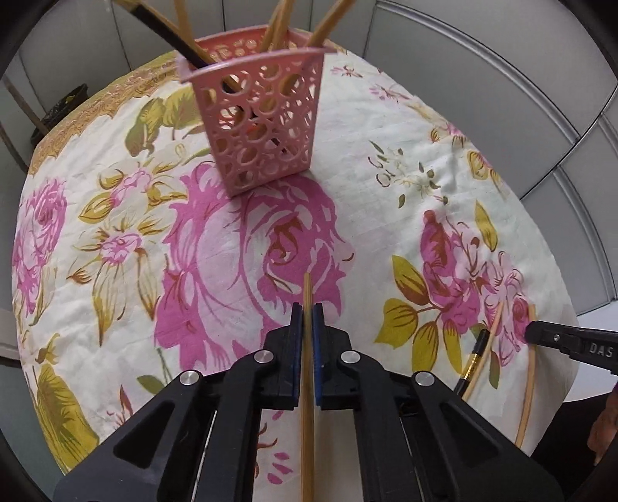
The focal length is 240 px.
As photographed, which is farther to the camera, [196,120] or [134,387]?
[196,120]

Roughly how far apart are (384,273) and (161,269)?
0.149 metres

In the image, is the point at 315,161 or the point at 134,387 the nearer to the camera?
the point at 134,387

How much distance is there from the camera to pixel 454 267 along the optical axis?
155mm

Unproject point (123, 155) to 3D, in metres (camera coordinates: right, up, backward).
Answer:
(-0.192, 0.101, -0.175)

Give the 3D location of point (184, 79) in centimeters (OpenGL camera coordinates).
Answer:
(-5.3, 7.4, -7.1)

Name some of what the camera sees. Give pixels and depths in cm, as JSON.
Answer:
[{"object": "thin wooden chopstick", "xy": [307, 286], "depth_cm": 13.8}, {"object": "pink perforated basket", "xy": [263, 128], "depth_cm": 12.3}]

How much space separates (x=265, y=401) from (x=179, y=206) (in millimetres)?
151

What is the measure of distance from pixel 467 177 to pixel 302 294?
19.7 cm

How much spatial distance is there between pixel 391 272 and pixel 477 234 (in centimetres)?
9.6

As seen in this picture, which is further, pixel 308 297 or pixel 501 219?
pixel 501 219

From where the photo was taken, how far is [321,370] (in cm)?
7.2

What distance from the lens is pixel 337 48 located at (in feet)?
0.946

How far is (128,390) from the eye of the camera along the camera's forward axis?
102mm

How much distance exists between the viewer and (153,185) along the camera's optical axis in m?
0.165

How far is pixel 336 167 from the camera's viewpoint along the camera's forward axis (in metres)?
0.182

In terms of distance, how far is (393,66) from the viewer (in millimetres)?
591

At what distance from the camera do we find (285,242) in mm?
154
